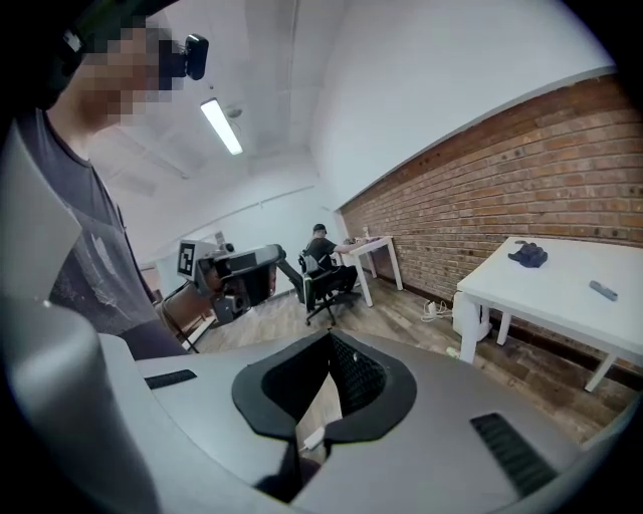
1. Tell me if pixel (330, 200) is farther away than pixel (365, 230).
A. No
B. Yes
B
2. What depth would a depth sensor at the camera report for pixel (412, 237)?
A. 2.8 m
B. 0.8 m
C. 0.4 m
D. 1.5 m
D
3. Depth to pixel (213, 147), please.
A. 1.4 m
B. 2.2 m
B
4. what is distance of pixel (299, 200) to the camera
A. 1.5 m
B. 0.7 m
C. 0.3 m
D. 3.2 m
D
5. Do you think pixel (331, 154) or pixel (437, 327) is closer to the camera?
A. pixel (437, 327)
B. pixel (331, 154)
A
6. If you stretched a string from pixel (330, 200) straight to pixel (299, 200), how long would it be?
A. 0.7 m
B. 0.3 m
A
